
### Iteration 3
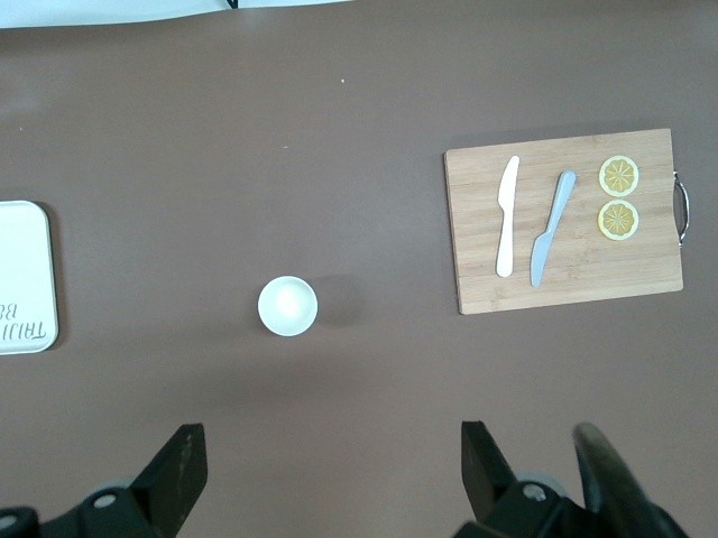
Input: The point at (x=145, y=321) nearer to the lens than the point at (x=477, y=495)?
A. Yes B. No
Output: B
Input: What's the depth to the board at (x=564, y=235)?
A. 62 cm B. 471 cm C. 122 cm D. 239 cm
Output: A
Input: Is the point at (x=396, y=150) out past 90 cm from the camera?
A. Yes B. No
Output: B

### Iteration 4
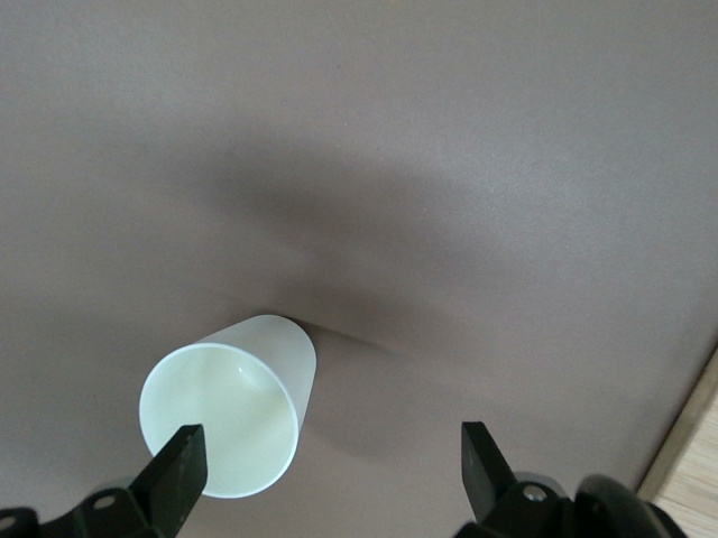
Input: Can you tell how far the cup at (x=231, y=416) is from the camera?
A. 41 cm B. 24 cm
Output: B

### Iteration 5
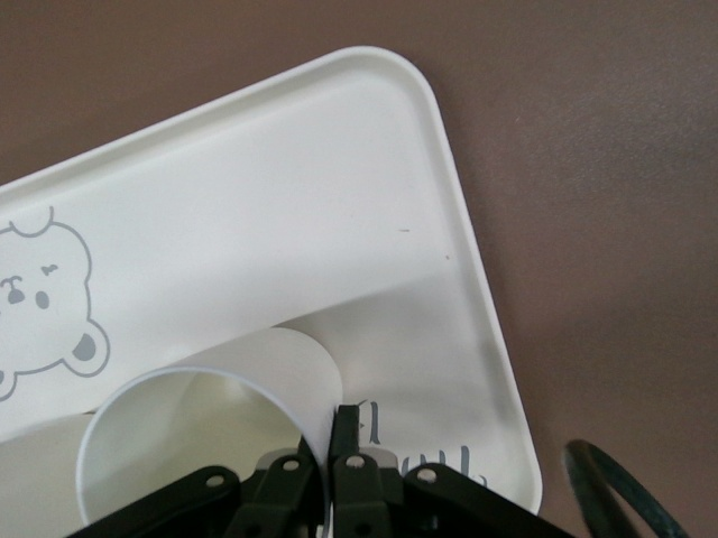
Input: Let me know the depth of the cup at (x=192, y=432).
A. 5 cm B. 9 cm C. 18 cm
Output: C

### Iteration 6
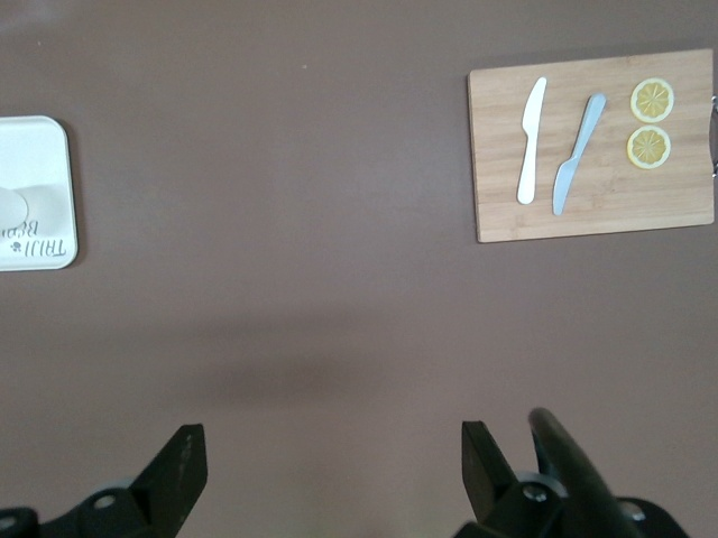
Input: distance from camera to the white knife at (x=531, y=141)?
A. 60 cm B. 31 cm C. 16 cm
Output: A
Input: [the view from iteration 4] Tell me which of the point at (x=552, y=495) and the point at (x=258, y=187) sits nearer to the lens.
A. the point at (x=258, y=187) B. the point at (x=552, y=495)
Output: B
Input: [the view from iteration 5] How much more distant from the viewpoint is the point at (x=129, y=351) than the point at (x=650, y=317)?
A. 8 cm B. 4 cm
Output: B
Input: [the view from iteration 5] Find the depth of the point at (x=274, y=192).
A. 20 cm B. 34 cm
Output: A
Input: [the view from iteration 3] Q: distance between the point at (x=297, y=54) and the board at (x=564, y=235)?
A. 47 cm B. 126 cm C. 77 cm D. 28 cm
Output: A
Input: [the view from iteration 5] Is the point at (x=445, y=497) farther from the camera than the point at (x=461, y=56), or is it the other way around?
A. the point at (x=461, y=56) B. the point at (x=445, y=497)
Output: A
